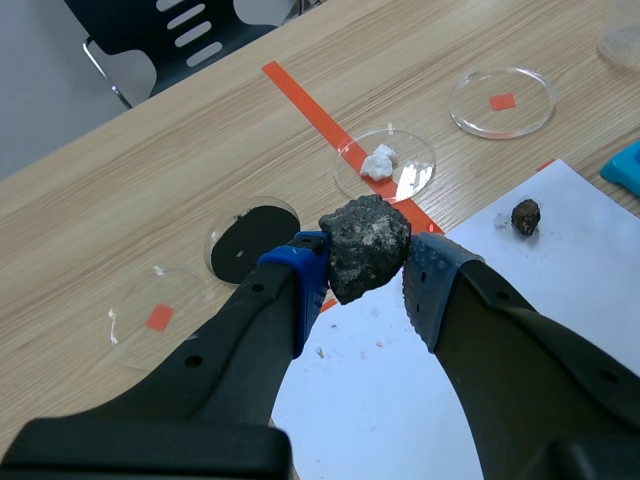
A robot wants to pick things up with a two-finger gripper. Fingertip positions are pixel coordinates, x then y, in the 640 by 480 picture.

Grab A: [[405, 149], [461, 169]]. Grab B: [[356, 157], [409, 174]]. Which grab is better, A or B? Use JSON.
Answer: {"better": "B", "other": "misses"}

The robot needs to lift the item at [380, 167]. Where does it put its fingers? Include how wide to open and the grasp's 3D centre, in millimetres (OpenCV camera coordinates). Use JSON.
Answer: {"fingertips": [[377, 202], [385, 134]], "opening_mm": 80, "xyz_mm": [52, -73, 353]}

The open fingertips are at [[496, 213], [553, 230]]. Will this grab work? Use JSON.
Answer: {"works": true}

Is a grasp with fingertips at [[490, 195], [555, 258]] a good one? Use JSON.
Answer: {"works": true}

